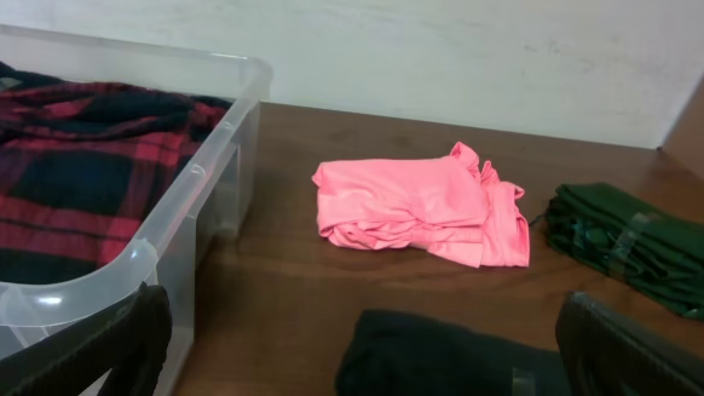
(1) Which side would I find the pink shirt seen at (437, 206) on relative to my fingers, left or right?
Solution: Right.
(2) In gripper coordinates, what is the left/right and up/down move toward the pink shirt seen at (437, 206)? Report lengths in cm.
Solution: Right 6.6 centimetres, down 10.2 centimetres.
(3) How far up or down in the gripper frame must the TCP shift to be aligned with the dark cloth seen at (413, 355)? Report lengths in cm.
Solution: Down 13.7 centimetres.
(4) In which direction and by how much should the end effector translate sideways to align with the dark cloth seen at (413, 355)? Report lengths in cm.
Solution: Right 3.1 centimetres.
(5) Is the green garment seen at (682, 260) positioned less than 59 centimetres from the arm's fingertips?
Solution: Yes.
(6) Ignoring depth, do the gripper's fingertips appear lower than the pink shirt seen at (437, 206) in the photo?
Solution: Yes.
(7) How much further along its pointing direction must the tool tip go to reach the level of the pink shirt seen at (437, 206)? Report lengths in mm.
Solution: 242 millimetres.
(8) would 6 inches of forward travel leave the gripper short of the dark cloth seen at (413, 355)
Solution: No.
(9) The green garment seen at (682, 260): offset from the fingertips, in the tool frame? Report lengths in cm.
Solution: Right 26.9 centimetres, down 13.1 centimetres, forward 20.0 centimetres.
